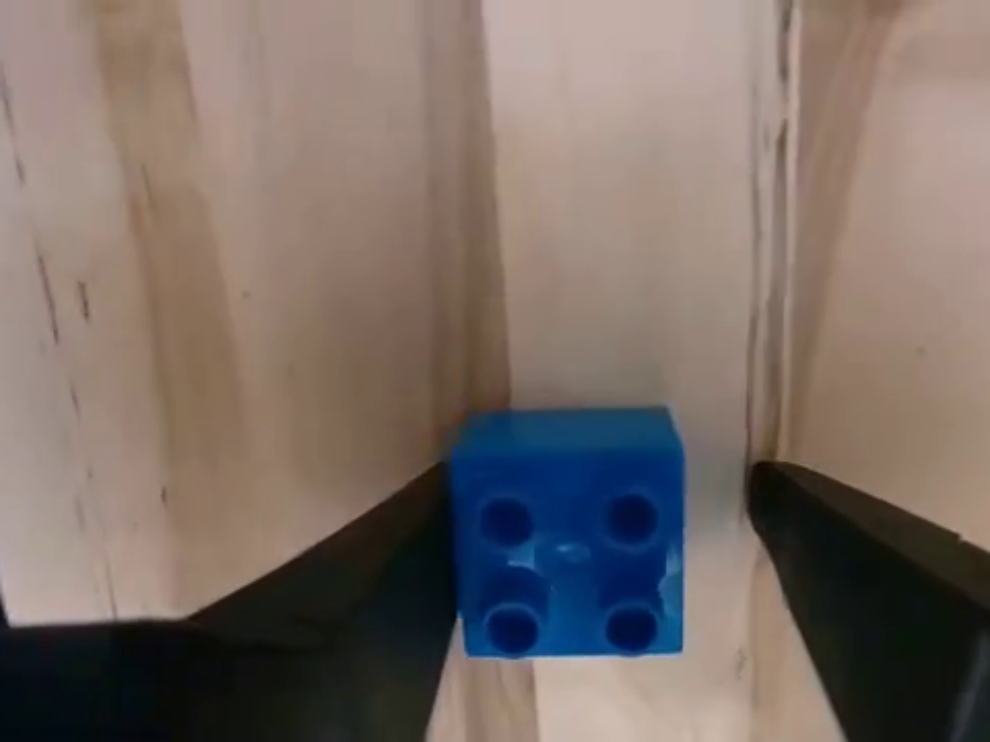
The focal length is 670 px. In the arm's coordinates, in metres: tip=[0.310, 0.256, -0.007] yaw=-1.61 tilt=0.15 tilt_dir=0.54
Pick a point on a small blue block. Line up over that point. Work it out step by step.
Small blue block: at (566, 475)
Going straight down, the gripper lands at: (628, 487)
Error right in the image ≈ -0.008 m
Error up in the image ≈ 0.011 m
Image right, in the arm's axes = (cos(yaw), sin(yaw)) = (cos(-1.61), sin(-1.61)) = (-0.039, -0.999)
Image up, in the arm's axes = (-sin(yaw), cos(yaw)) = (0.999, -0.039)
Move = error right × image right + error up × image up = -0.008 × (-0.039, -0.999) + 0.011 × (0.999, -0.039) = (0.011, 0.008) m
Goal = tip + move = (0.310, 0.256) + (0.011, 0.008) = (0.321, 0.264) m
Distance to move = √(0.011² + 0.008²) = 0.014 m
Lined up to begin with (within 0.02 m)? 0.014 < 0.02, so yes
